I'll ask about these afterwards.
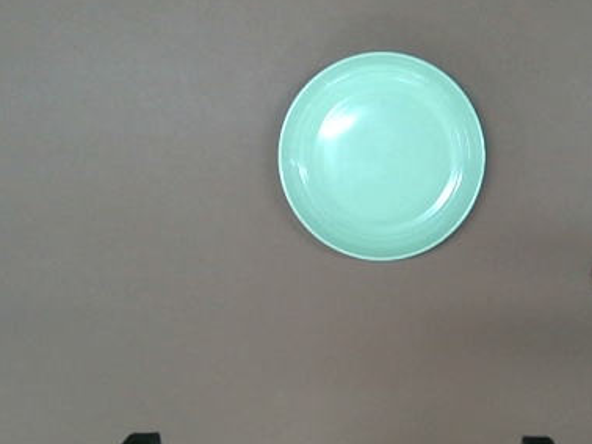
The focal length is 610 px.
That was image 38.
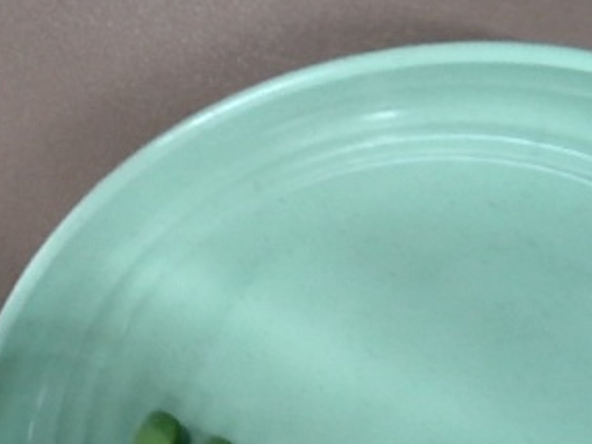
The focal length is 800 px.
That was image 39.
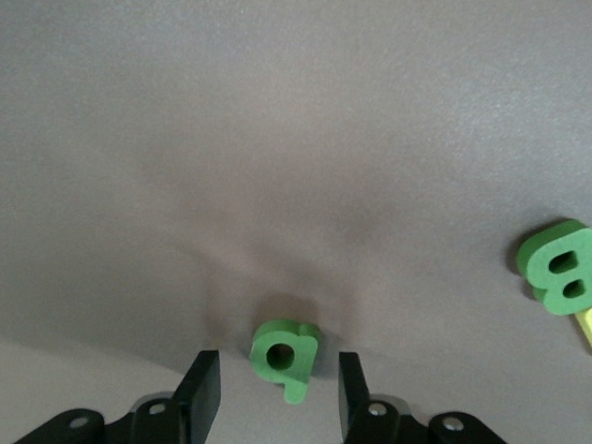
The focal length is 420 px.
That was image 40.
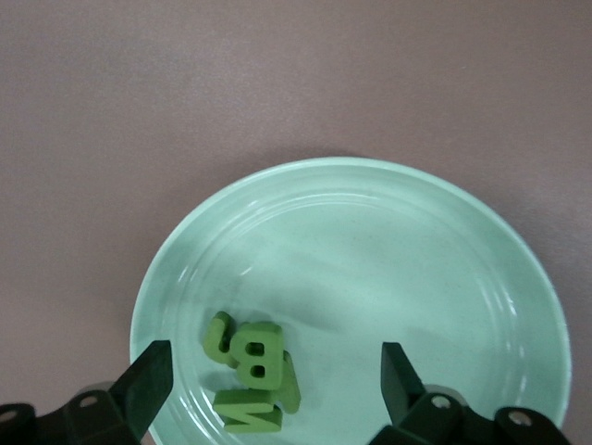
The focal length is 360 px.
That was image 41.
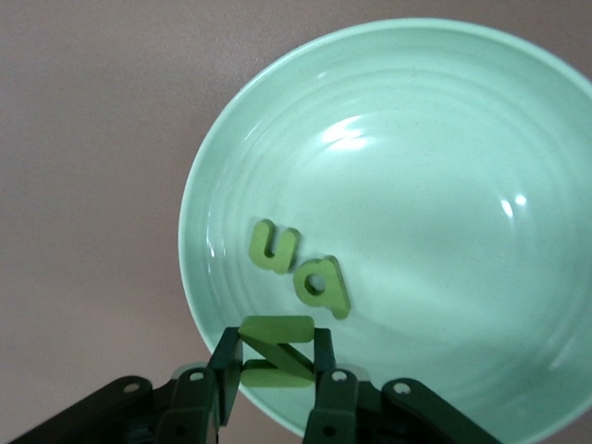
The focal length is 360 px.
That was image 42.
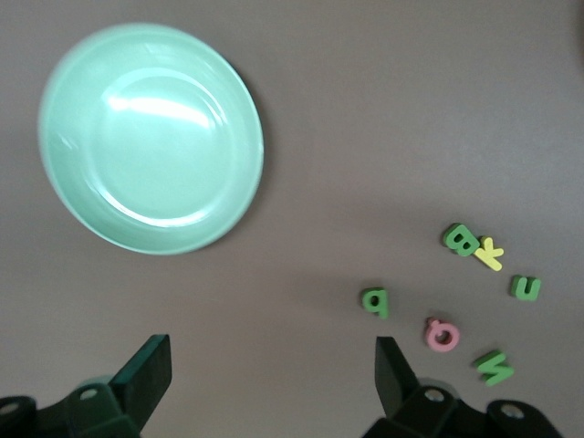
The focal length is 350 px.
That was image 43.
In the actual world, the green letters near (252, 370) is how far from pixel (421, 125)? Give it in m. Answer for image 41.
My estimate is 0.144 m.
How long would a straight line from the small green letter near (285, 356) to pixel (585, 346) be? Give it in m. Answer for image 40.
Approximately 0.117 m.
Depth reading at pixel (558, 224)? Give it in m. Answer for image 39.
The camera is 0.163 m from pixel (558, 224).
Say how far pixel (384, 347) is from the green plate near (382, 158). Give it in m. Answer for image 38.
Around 0.198 m.
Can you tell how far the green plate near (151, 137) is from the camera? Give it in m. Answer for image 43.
I'd say 0.336 m.
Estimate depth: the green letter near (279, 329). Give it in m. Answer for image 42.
It's about 0.150 m away.
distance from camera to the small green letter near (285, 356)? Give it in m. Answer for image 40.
About 0.160 m from the camera.
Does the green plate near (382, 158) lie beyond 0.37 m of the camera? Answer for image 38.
yes
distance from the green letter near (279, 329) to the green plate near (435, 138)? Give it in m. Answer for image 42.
Roughly 0.109 m in a straight line.
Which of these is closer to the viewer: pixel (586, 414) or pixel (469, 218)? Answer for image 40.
Pretty sure it's pixel (469, 218).
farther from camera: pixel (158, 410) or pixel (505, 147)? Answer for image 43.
Pixel (158, 410) is the farther one.
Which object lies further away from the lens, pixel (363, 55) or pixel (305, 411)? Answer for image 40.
Pixel (305, 411), I'd say.
